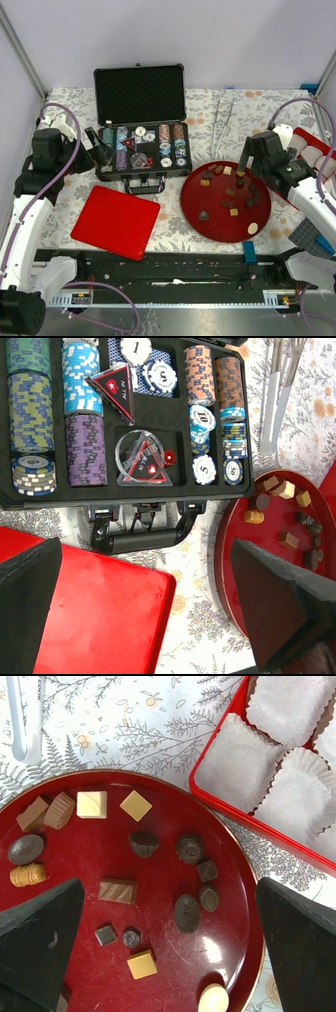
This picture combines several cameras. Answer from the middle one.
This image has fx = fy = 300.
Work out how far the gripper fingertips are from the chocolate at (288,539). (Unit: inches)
17.1
